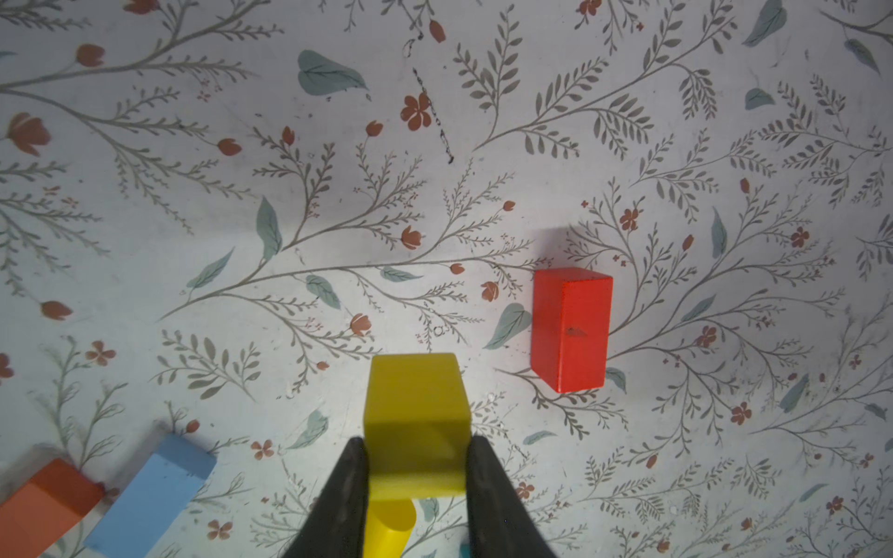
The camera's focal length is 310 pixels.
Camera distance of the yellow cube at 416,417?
86 mm
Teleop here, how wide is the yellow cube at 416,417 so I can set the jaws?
29 mm
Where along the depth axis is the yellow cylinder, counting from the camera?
176 mm
